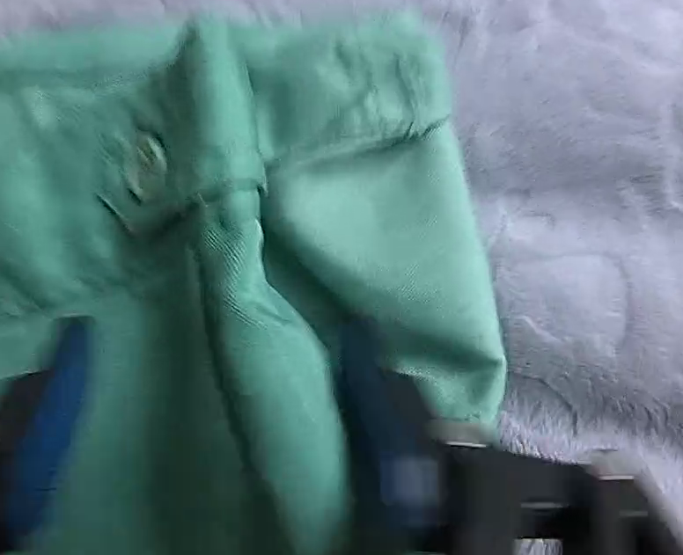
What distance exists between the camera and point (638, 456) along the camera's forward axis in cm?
13.3

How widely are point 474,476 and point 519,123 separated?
0.095 m

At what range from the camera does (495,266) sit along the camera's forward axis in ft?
0.460

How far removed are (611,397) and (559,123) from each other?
75mm

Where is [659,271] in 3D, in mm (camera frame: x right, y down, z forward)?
(87, 2, 128)

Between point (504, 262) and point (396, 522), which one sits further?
point (504, 262)

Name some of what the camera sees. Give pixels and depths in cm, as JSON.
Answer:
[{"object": "bed cover", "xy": [665, 120], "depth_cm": 12.5}]

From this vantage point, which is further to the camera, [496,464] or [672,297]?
[672,297]

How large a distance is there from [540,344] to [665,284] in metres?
0.039

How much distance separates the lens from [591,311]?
5.29 inches

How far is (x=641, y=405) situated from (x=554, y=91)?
0.291 ft

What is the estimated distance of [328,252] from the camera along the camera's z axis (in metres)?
0.130

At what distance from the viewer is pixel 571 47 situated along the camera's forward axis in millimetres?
132

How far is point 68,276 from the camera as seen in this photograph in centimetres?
16.2

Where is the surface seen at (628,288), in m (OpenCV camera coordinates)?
(0.078, 0.006, 0.131)

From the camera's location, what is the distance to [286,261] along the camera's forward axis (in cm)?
13.1

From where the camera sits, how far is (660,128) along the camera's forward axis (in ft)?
0.413

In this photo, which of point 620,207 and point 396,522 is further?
point 620,207
